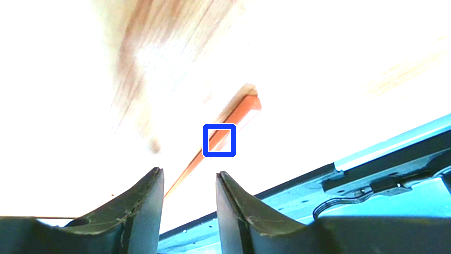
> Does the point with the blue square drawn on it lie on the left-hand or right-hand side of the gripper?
Right
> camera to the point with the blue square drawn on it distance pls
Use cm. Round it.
Approx. 13 cm
